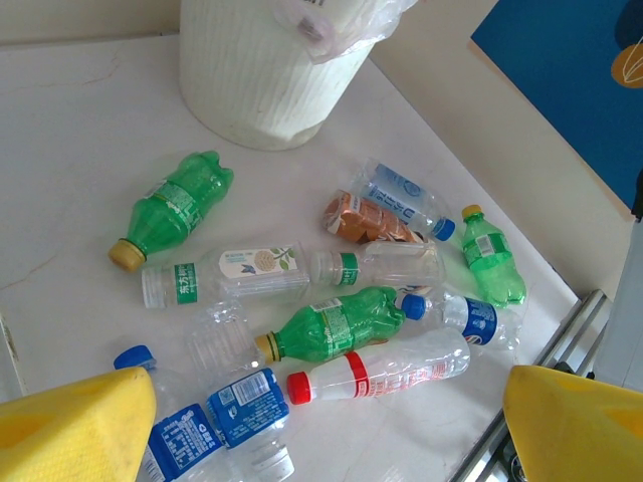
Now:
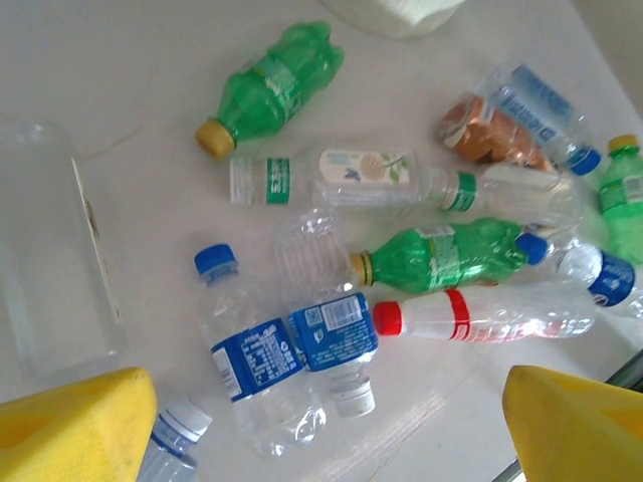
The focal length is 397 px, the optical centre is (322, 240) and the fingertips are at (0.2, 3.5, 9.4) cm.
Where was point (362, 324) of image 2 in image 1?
[270, 395]
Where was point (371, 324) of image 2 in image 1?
[280, 395]
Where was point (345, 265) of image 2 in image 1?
[250, 346]
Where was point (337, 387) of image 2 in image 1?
[256, 458]
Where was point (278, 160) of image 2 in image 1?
[184, 265]
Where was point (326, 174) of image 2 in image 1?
[225, 272]
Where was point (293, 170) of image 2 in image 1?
[199, 272]
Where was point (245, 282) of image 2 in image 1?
[163, 377]
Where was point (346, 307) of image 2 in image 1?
[254, 382]
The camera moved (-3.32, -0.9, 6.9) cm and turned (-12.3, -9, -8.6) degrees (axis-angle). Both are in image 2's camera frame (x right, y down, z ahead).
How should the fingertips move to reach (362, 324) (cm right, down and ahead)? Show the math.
Same point in image 1: (270, 395)
Lens distortion: small
Without the rotation = (270, 395) rotated by (12.3, 9, 8.6) degrees = (319, 298)
Parallax in x = 319 - 362 = -43 px
Pixels from centre = 319 - 322 = -3 px
Depth = (focal length × move right - pixels from centre × move ahead) / parallax = (397 × (-3.32) - (-3) × 6.9) / (-43) = (-1318.04 - (-20.7)) / (-43) = -1297.34 / (-43) = 30.2 cm
Right of the camera = (x - centre x) × depth / focal length = (362 - 322) × 30.2 / 397 = 3.0 cm
Down from the camera = (y - centre y) × depth / focal length = (324 - 240) × 30.2 / 397 = 6.4 cm
Offset = (right, down, depth) - fingertips = (3.0, 6.4, 30.2) - (0.2, 3.5, 9.4) = (2.8, 2.9, 20.8) cm
Between the fingers? no
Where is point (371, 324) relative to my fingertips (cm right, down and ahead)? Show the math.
Same point in image 1: (280, 395)
Lens distortion: small
Without the rotation = (280, 395) rotated by (12.3, 9, 8.6) degrees = (328, 300)
Parallax in x = 328 - 371 = -43 px
Pixels from centre = 328 - 322 = 6 px
Depth = (focal length × move right - pixels from centre × move ahead) / parallax = (397 × (-3.32) - 6 × 6.9) / (-43) = (-1318.04 - 41.4) / (-43) = -1359.44 / (-43) = 31.6 cm
Right of the camera = (x - centre x) × depth / focal length = (371 - 322) × 31.6 / 397 = 3.9 cm
Down from the camera = (y - centre y) × depth / focal length = (324 - 240) × 31.6 / 397 = 6.7 cm
Offset = (right, down, depth) - fingertips = (3.9, 6.7, 31.6) - (0.2, 3.5, 9.4) = (3.7, 3.2, 22.2) cm
Between the fingers? no
